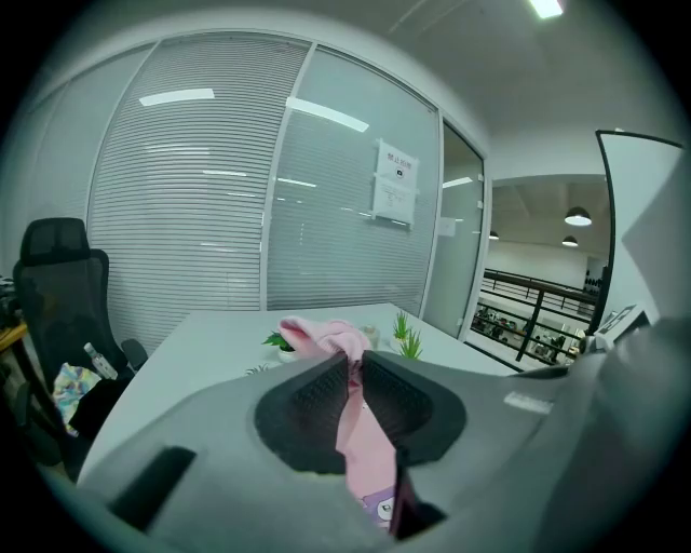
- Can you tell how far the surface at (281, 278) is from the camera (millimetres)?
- 747 mm or so.
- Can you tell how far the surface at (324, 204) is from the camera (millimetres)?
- 765 mm or so.
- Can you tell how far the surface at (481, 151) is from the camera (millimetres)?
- 1311 mm or so.
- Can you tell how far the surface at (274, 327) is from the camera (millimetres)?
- 547 mm or so.
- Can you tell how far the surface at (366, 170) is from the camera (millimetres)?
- 816 mm or so.
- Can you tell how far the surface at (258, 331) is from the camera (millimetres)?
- 508 mm or so.
